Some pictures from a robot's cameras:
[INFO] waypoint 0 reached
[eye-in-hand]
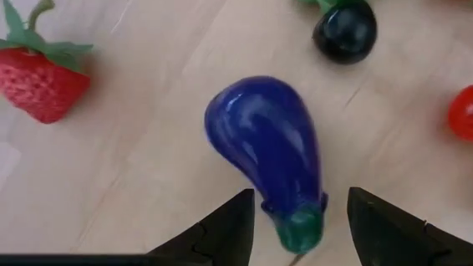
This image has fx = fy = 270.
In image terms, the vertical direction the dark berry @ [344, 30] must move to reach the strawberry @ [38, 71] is down.
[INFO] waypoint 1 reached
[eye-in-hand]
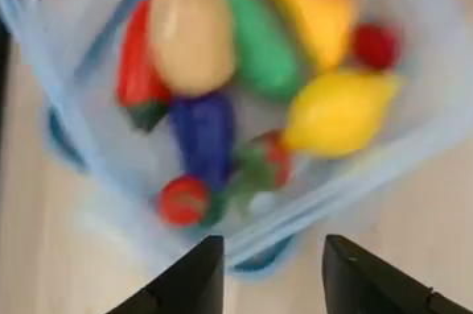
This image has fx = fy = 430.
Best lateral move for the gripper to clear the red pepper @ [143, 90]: right.
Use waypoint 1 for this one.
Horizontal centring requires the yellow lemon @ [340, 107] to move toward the left.
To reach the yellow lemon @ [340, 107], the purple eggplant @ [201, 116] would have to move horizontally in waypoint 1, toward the right.
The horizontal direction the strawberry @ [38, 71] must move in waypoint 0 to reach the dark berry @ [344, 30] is right.
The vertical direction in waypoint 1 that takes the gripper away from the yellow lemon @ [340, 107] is down.
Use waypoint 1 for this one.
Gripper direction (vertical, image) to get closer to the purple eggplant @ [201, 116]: up.
